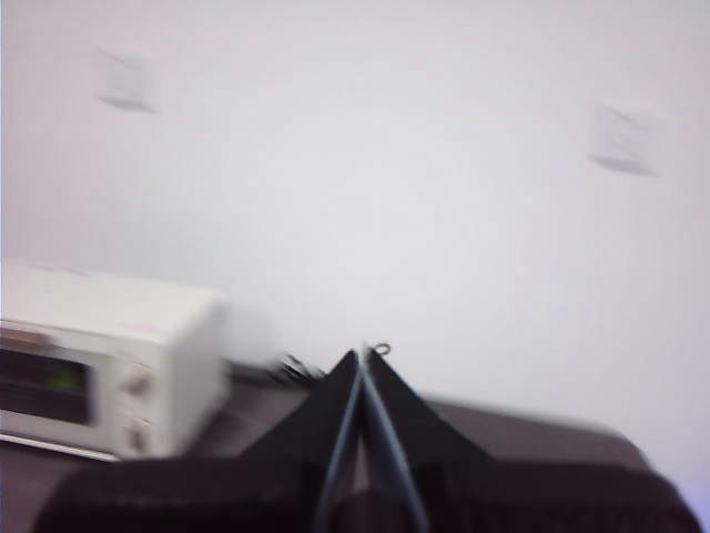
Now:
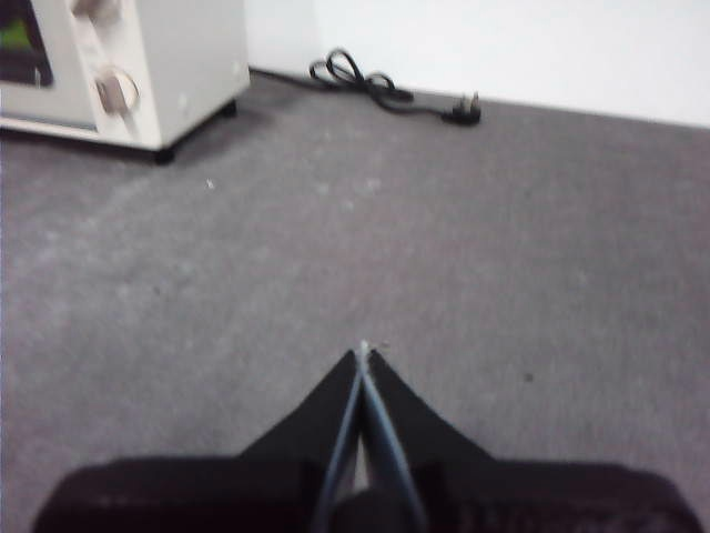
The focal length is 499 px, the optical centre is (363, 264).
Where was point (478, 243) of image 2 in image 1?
out of view
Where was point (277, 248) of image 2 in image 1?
out of view
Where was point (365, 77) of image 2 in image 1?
[311, 376]
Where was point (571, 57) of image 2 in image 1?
[456, 369]
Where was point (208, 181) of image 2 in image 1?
hidden
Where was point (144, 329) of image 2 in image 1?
out of view
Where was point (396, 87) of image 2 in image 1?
hidden
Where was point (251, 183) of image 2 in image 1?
hidden
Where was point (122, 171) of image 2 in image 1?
hidden
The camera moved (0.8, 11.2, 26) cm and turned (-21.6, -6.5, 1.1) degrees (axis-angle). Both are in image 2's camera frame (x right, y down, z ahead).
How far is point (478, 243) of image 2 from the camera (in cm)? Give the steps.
In image 1: out of view, so can't triangulate
Depth: about 41.4 cm
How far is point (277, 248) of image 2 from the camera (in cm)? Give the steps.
In image 1: out of view, so can't triangulate
Depth: about 39.1 cm
